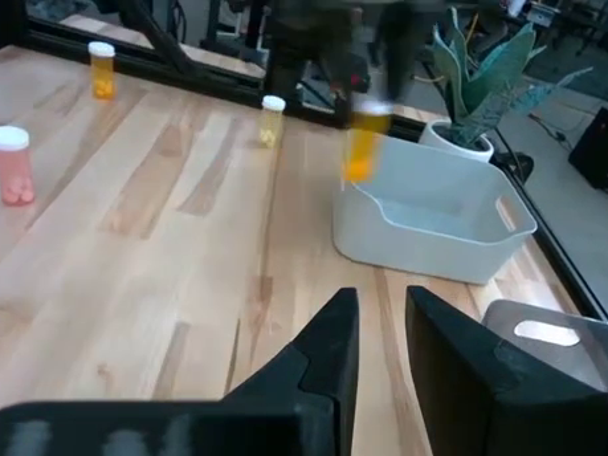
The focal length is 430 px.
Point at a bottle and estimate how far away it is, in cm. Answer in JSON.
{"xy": [102, 52], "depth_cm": 49.9}
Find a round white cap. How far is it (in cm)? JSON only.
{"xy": [273, 104], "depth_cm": 52.1}
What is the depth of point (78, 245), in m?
0.340
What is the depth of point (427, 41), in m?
0.295
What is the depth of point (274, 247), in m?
0.406
